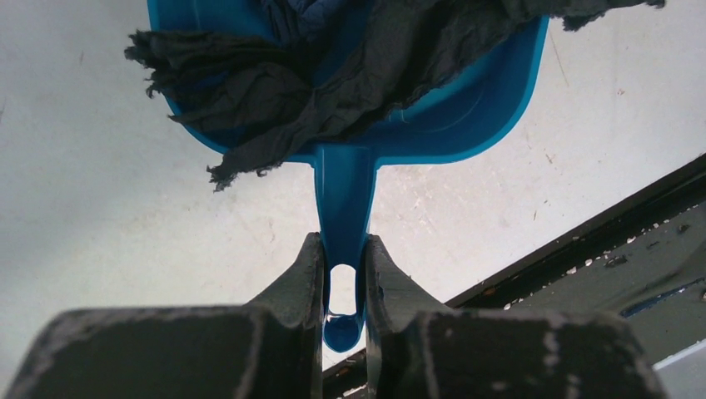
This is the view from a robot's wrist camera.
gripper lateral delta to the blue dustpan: 4 centimeters to the right
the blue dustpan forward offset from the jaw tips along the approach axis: 2 centimeters
